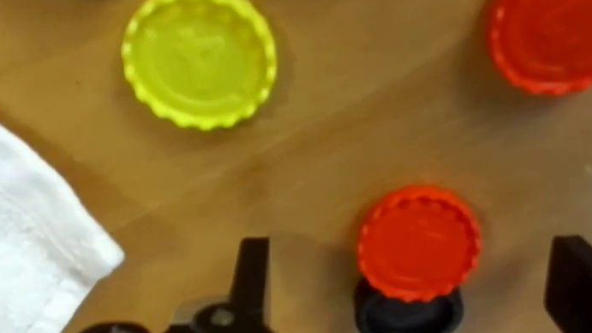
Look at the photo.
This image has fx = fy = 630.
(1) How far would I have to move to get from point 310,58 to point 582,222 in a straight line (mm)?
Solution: 89
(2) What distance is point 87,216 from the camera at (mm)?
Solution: 151
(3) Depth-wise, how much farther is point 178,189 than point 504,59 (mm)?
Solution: 28
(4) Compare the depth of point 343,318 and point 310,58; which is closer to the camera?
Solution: point 310,58
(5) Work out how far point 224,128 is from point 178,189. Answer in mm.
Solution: 23
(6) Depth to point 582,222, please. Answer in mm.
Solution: 169
